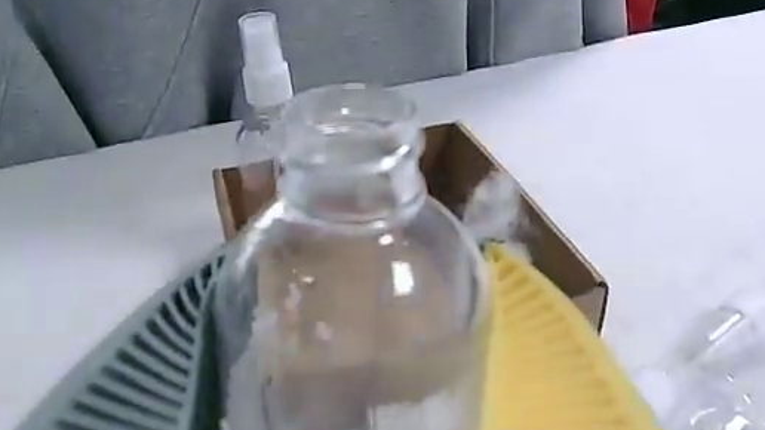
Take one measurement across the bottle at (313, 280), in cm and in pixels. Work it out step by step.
True size ≈ 4.1 cm
Endpoints: (217, 280), (487, 280)
Size in the image = 487 - 217 = 270 px
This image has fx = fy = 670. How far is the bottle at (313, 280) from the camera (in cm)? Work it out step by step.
Depth = focal length · true size / size in the image = 670 · 4.1 / 270 = 10.2 cm
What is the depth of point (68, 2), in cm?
48.2
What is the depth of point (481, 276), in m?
0.103
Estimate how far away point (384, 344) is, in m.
0.094
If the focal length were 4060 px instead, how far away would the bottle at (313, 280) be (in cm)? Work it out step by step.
Depth = focal length · true size / size in the image = 4060 · 4.1 / 270 = 61.7 cm
